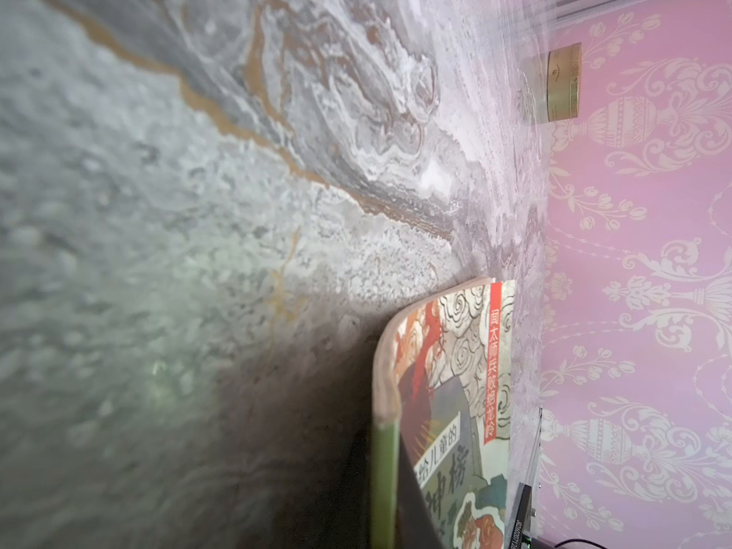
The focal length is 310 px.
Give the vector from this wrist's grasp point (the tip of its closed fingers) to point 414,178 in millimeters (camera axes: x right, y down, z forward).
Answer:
(15, -84, 24)

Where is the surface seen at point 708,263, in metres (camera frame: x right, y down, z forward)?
(0.560, -0.016, 0.475)

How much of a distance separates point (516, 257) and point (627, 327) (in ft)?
1.350

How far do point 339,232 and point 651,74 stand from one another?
0.707 metres

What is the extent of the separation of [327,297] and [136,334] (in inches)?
1.66

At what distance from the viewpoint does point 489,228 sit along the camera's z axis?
0.714 feet

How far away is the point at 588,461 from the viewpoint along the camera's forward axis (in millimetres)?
599

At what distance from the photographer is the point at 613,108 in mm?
526

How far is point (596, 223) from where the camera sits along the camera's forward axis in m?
0.555

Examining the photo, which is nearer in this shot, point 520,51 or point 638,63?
point 520,51

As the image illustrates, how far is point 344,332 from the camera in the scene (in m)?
0.089

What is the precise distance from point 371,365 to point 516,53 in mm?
297

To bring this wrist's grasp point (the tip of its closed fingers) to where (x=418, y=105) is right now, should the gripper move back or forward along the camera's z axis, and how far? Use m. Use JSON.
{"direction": "forward", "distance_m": 0.024}

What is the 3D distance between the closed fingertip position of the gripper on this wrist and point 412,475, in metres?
0.023

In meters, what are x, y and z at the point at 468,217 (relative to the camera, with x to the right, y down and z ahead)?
(0.060, -0.031, 0.177)

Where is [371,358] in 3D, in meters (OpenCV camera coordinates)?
(0.002, 0.026, 0.102)

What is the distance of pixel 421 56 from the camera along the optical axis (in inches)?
4.68

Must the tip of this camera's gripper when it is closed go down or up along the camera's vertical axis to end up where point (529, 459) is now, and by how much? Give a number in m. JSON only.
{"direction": "down", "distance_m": 0.233}

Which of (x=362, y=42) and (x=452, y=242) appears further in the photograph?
(x=452, y=242)

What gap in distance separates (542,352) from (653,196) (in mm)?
329

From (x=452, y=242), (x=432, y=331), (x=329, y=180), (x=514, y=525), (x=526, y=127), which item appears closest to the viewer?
(x=329, y=180)

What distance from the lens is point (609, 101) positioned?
0.528 metres

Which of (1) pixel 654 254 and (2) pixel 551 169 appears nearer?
(1) pixel 654 254

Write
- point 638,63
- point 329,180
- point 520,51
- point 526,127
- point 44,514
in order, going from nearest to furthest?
point 44,514
point 329,180
point 520,51
point 526,127
point 638,63

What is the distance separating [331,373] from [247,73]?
2.71 inches

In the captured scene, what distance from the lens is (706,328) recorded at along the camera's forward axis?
48.3 cm

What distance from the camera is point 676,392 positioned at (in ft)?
1.681
